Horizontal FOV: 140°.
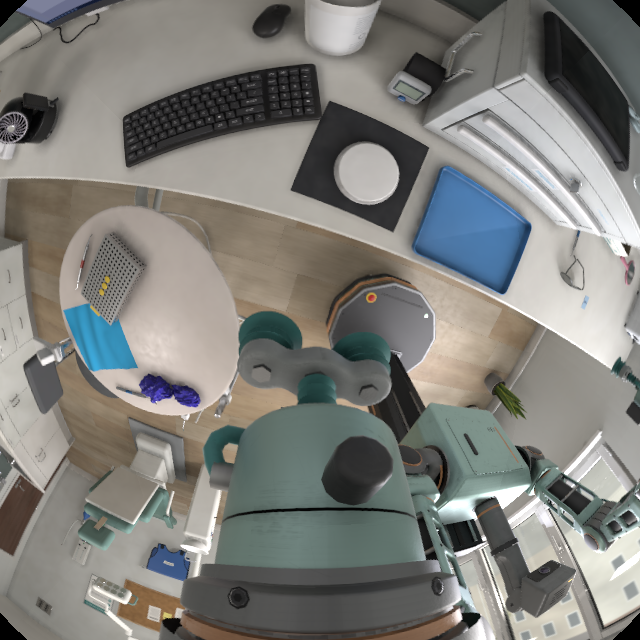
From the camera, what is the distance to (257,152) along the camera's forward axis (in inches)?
16.14

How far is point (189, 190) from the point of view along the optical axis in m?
0.429

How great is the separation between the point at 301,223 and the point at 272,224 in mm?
147

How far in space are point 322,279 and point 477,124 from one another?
1.127 m

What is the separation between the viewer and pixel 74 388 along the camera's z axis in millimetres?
1661

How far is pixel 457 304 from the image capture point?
4.851ft

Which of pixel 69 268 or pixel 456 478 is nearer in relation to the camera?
pixel 456 478

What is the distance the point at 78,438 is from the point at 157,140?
360.7cm

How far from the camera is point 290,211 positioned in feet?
1.517

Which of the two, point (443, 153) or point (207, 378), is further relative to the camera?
point (207, 378)

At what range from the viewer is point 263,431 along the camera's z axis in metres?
0.062

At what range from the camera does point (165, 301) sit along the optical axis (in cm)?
49.7

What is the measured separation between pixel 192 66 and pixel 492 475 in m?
1.065

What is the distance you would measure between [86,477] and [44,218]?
3690mm

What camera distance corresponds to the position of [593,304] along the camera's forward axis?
22.97 inches

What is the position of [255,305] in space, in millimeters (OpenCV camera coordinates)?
(-359, -81, 1424)

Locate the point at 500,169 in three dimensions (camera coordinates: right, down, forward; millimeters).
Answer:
(387, -323, 401)

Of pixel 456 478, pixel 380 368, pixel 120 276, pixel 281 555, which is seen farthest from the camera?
pixel 120 276

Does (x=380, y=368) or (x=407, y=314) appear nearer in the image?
(x=380, y=368)

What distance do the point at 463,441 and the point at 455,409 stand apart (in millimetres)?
127

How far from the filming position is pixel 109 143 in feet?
1.161

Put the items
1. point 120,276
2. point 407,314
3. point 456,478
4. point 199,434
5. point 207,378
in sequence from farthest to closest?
1. point 199,434
2. point 407,314
3. point 207,378
4. point 120,276
5. point 456,478

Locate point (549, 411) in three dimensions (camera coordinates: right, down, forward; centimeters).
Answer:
(163.8, 65.3, 127.5)
